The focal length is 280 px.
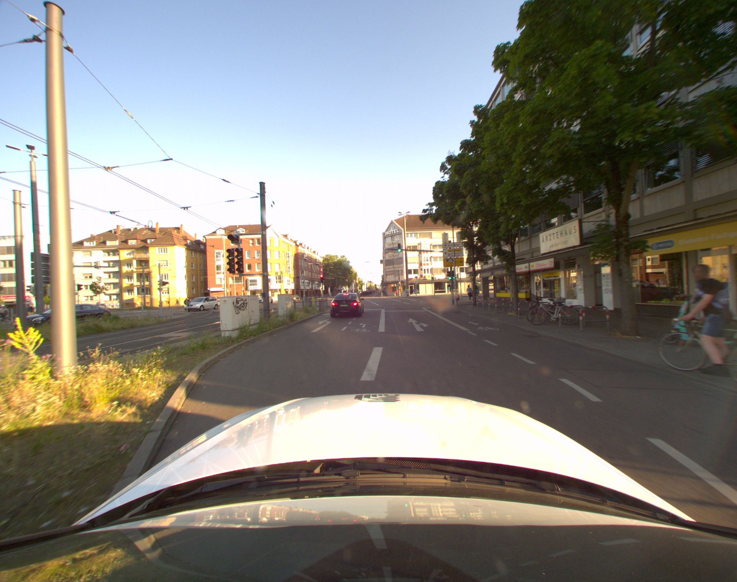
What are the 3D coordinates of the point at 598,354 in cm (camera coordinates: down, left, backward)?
(150, -523, -642)

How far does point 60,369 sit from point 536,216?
42.8ft

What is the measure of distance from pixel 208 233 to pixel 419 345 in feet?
250

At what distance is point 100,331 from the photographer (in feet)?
43.2

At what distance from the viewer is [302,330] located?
1150 cm

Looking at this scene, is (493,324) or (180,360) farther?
(493,324)

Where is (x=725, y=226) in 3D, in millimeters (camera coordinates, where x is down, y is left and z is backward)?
(-1728, -9853, -7727)

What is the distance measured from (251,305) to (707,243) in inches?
578

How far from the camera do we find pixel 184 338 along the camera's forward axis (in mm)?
10174

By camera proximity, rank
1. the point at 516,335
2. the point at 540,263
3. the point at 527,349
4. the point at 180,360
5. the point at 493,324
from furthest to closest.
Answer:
1. the point at 540,263
2. the point at 493,324
3. the point at 516,335
4. the point at 527,349
5. the point at 180,360

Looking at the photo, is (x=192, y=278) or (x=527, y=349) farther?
(x=192, y=278)

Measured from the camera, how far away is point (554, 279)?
1835 centimetres

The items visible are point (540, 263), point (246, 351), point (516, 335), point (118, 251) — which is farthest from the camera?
point (118, 251)

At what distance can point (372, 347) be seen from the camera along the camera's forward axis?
781 centimetres

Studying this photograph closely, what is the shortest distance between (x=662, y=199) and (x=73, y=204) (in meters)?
18.0

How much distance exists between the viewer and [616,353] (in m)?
6.19

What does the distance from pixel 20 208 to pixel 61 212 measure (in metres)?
13.1

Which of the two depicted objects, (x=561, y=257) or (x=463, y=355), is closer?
(x=463, y=355)

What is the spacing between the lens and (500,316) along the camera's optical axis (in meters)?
14.4

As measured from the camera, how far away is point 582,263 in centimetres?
1543

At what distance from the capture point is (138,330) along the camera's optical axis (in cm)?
1329

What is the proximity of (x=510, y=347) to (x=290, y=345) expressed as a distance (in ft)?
20.2

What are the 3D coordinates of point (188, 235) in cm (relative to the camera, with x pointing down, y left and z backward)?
(-1523, 5277, -7840)
